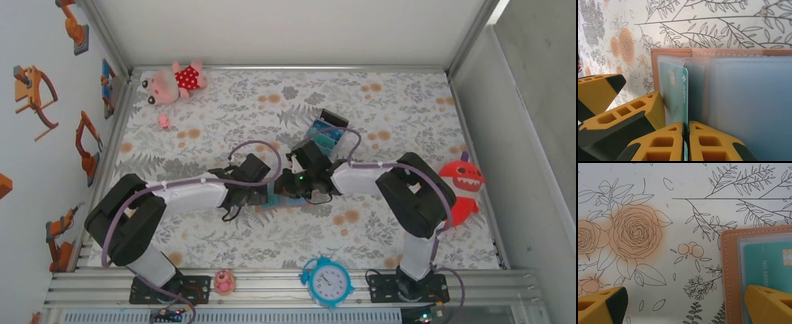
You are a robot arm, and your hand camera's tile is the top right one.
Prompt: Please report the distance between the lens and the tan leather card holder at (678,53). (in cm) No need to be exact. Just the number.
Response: 11

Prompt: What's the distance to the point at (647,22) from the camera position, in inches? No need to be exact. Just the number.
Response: 5

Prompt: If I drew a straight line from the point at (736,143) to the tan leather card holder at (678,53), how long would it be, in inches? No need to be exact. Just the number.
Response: 3

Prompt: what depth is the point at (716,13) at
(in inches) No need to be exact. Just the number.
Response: 3

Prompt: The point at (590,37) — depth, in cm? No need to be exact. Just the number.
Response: 29

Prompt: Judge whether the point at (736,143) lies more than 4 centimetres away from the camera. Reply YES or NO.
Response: YES

